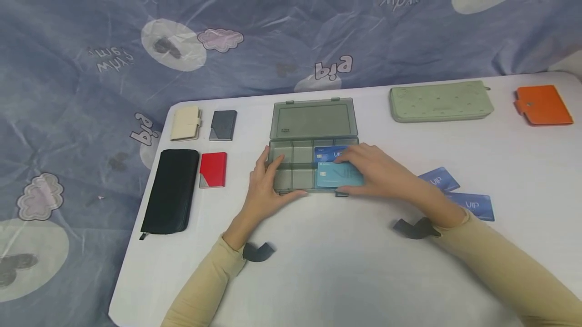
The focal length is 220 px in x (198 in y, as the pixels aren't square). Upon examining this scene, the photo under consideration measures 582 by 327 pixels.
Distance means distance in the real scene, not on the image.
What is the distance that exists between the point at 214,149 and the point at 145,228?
0.830 ft

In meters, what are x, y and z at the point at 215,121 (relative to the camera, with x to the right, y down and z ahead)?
(-0.188, -0.126, 0.581)

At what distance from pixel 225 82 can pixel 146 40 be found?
0.630 feet

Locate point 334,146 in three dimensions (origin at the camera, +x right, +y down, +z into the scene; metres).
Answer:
(0.114, -0.044, 0.496)

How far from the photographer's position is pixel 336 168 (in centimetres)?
40.9

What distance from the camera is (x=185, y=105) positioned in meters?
0.62

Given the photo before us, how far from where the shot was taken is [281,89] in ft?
2.02

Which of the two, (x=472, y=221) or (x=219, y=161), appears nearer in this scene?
(x=472, y=221)

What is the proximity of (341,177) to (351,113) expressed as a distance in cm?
20.0

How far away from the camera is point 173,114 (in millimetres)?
611

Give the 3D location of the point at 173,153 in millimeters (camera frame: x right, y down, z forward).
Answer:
(-286, -29, 551)

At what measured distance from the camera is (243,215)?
16.61 inches

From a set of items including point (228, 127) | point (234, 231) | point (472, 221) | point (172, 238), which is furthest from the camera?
point (228, 127)

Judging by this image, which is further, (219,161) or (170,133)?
(170,133)

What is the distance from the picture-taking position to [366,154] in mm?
361

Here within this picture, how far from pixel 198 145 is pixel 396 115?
1.626 feet

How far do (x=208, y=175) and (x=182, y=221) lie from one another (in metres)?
0.13

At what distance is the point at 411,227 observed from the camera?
376 mm

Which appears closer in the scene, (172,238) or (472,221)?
(472,221)

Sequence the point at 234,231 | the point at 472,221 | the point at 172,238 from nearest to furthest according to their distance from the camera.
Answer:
the point at 472,221, the point at 234,231, the point at 172,238

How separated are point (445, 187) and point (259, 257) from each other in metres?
0.40

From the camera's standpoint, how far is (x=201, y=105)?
606 mm

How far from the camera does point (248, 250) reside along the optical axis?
0.41 m
